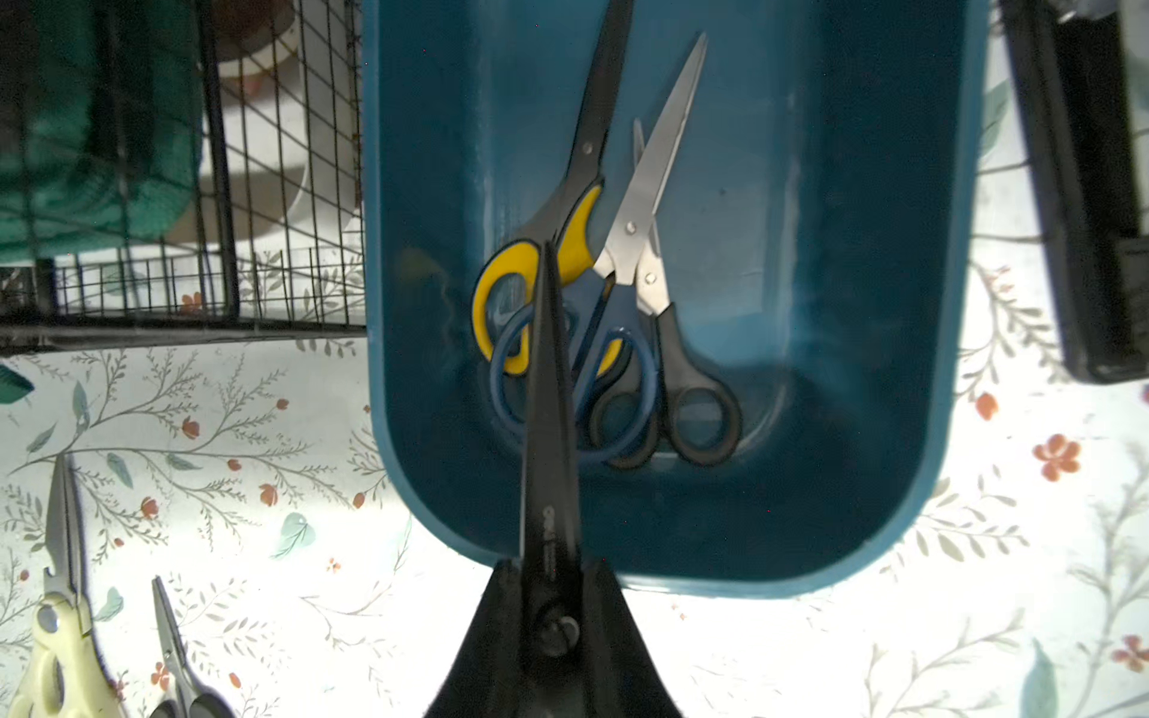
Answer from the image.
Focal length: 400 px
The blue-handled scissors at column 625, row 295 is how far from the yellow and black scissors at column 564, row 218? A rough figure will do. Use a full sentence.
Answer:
The blue-handled scissors at column 625, row 295 lies at a distance from the yellow and black scissors at column 564, row 218 of about 0.04 m.
